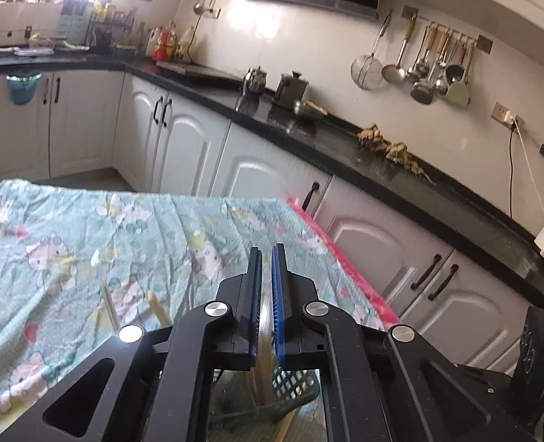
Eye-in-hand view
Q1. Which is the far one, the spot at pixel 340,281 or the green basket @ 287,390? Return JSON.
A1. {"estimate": "spot at pixel 340,281"}

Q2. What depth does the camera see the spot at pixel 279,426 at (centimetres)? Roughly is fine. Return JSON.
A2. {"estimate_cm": 27}

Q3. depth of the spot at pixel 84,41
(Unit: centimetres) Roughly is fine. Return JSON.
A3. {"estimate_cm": 114}

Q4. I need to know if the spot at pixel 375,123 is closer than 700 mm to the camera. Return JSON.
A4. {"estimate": false}

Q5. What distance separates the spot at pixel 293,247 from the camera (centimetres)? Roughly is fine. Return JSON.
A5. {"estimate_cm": 60}

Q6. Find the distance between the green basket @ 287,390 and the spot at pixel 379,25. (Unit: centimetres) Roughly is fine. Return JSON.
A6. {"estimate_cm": 134}

